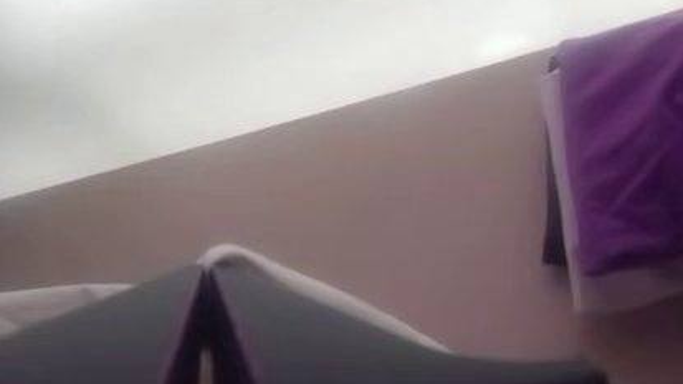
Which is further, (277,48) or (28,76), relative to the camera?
(28,76)

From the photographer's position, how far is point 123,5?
24.72 inches

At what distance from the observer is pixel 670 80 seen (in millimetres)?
292

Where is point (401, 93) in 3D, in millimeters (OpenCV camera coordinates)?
(58, -92, 534)

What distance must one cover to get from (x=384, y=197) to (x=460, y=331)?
141mm

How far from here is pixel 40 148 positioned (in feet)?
3.062

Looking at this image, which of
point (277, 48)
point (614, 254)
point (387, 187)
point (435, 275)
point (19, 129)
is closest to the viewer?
point (614, 254)

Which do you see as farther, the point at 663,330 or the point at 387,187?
the point at 387,187

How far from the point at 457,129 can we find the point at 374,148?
0.080m

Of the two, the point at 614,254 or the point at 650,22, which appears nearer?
the point at 614,254

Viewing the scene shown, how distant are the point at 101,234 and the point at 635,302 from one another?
0.586 m

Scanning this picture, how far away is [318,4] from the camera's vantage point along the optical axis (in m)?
0.608

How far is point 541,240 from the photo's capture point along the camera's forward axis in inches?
15.63

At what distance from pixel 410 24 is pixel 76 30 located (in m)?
0.431

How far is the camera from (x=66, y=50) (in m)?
0.706

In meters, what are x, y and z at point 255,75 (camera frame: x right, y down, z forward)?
(-0.109, -0.150, 0.717)

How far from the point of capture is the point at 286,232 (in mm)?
518

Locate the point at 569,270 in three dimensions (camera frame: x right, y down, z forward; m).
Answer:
(0.151, 0.053, 0.348)

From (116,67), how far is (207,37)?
0.521 ft

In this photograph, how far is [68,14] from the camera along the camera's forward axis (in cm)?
64.5

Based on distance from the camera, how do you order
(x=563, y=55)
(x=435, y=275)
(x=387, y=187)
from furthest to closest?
1. (x=387, y=187)
2. (x=435, y=275)
3. (x=563, y=55)

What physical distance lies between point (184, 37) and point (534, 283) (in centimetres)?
50.7

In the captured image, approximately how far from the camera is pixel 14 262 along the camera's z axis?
727 mm
